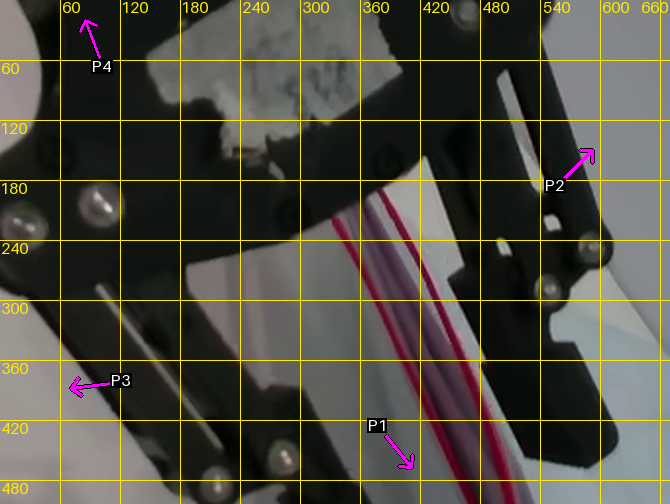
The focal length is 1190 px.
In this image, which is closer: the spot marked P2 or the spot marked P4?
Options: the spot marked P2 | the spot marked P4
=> the spot marked P4
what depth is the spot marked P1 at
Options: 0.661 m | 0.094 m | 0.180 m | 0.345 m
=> 0.345 m
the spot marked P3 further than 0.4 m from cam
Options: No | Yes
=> No
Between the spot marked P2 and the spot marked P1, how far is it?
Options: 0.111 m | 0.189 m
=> 0.189 m
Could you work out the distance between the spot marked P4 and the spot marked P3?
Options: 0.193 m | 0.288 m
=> 0.193 m
